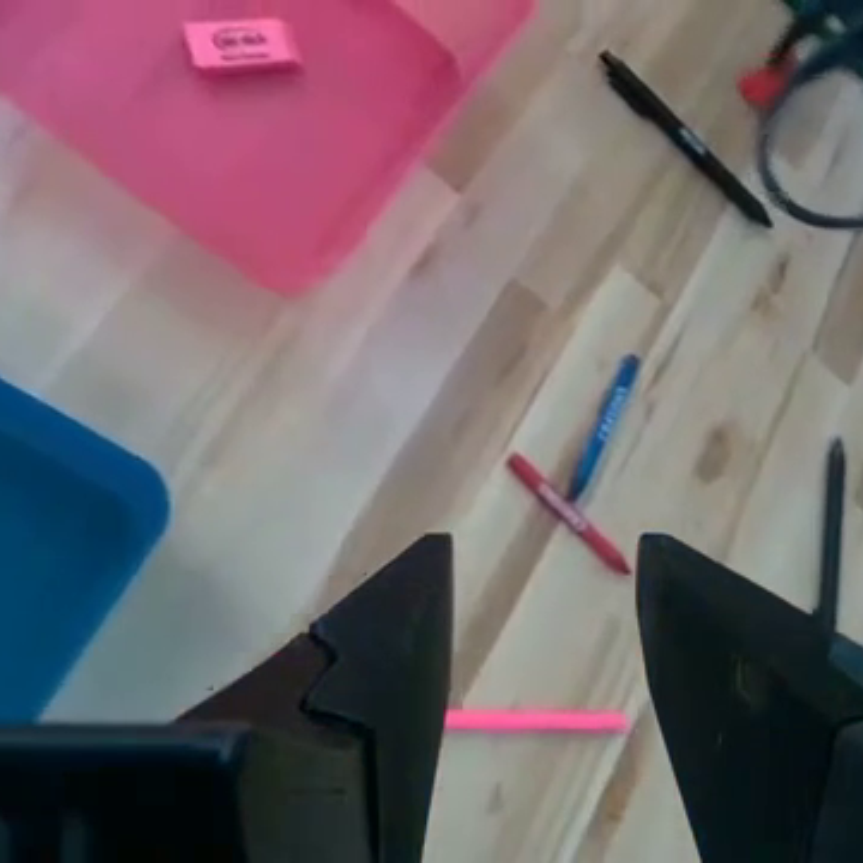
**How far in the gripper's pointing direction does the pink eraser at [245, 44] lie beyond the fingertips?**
304mm.

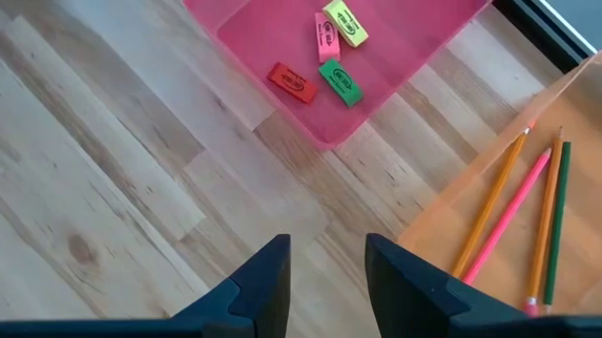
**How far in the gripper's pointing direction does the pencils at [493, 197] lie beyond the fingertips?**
213mm.

